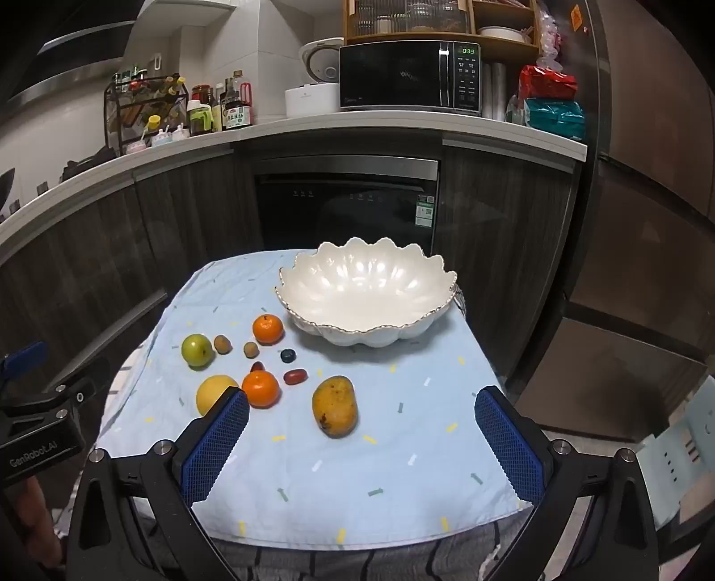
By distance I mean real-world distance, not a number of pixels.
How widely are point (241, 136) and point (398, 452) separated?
90.6 centimetres

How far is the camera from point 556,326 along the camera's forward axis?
20.82 inches

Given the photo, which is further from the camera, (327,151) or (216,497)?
(327,151)

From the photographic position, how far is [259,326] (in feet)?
1.26

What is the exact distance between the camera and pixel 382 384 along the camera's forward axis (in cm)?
33.6

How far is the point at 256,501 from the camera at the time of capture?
204 millimetres

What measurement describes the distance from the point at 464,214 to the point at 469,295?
0.23m

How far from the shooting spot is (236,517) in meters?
0.19

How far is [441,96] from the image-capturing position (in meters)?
0.59

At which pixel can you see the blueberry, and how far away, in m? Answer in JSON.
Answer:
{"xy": [288, 355], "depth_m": 0.365}

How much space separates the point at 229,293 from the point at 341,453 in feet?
1.28

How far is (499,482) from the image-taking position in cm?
21.3

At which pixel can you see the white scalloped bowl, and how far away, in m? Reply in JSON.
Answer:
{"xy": [367, 295], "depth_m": 0.493}

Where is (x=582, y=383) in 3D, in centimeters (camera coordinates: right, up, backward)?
(59.7, -20.5, -54.8)

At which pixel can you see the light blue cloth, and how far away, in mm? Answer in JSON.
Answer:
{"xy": [358, 469], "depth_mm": 240}

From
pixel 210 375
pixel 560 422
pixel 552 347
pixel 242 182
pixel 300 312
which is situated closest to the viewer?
pixel 210 375

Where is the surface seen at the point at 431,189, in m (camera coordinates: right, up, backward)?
(0.167, 0.281, -0.600)

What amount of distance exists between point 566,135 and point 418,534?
0.71 metres

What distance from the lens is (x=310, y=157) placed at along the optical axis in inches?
26.62

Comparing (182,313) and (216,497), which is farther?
(182,313)
